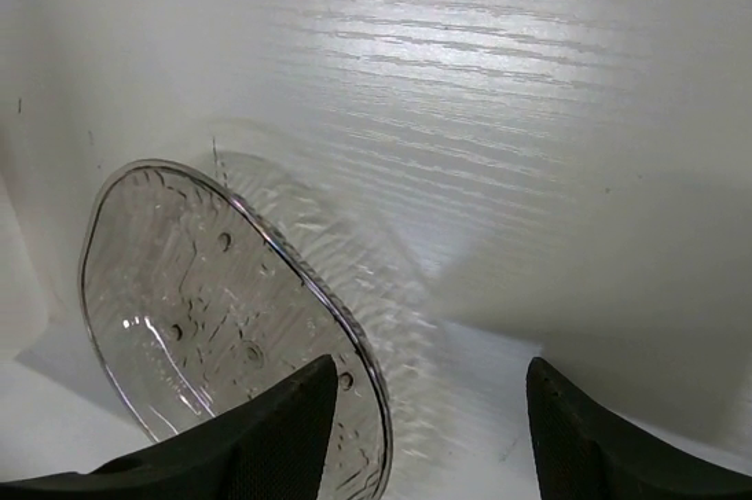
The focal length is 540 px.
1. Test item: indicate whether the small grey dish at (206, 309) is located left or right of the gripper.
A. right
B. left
B
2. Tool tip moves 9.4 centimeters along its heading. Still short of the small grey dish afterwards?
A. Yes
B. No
B
